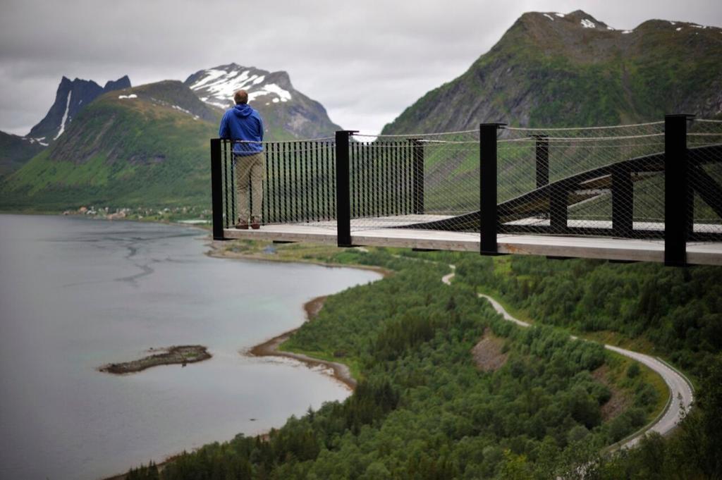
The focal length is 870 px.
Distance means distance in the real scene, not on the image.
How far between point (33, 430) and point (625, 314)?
32618mm

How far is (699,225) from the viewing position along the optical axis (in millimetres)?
9953

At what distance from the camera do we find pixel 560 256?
867 centimetres

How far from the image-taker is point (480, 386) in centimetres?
4806

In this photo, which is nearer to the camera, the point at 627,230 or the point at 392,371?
the point at 627,230

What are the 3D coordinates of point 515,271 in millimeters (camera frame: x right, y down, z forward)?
(12362, 2489, 69562)

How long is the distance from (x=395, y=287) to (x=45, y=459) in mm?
42685

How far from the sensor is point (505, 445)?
4141 centimetres

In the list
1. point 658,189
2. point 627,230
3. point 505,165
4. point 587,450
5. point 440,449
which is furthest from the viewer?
point 505,165

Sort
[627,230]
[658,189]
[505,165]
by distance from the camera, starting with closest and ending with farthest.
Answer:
1. [627,230]
2. [658,189]
3. [505,165]

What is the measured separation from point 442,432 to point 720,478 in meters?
17.6

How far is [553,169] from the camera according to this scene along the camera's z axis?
178 feet

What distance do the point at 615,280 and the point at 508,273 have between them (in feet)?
49.4

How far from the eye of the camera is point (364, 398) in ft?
146

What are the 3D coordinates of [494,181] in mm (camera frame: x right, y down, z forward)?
(1411, -618, 9156)

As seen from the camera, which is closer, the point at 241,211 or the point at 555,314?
the point at 241,211

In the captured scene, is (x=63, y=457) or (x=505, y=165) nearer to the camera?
(x=63, y=457)

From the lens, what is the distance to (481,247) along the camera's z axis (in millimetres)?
9094

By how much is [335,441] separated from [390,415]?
4511mm

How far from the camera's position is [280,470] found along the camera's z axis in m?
36.5

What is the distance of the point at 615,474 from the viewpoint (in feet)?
97.2

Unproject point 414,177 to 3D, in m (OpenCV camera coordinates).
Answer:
(0.81, -0.95, 13.07)

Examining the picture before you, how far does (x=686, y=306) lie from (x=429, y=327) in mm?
18251
